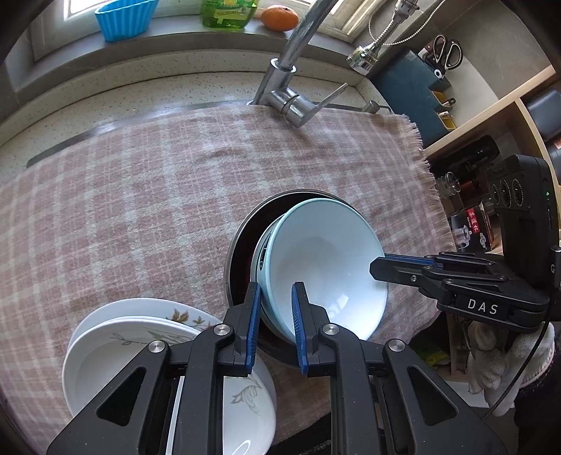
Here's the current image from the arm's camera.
- Which has the lower depth value, point column 169, row 90 or point column 256, row 86? Reply in plain English.
- That would be point column 169, row 90.
- Which has the lower depth value, point column 361, row 105 or point column 304, row 124? Reply in plain English.
- That would be point column 304, row 124.
- Which has the lower depth value, point column 228, row 150 or point column 105, row 294? Reply in plain English.
- That would be point column 105, row 294.
- Checking: how far is point column 365, row 172 from my camera right now? Reply in plain English.
- That's 12.6 inches.
